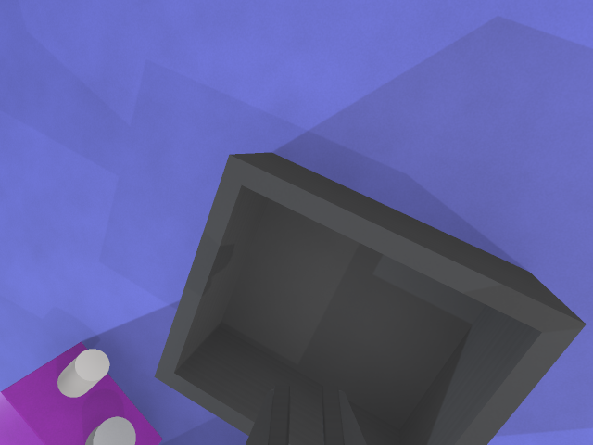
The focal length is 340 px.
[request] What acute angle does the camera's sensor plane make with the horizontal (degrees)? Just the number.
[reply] 20
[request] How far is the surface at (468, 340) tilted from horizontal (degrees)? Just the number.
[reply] 89
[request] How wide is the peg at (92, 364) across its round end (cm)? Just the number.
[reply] 1.9
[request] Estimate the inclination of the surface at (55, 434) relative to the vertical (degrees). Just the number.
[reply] 0
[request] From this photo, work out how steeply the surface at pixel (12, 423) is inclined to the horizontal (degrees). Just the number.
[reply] 0
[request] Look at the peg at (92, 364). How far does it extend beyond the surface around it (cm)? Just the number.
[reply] 2.1
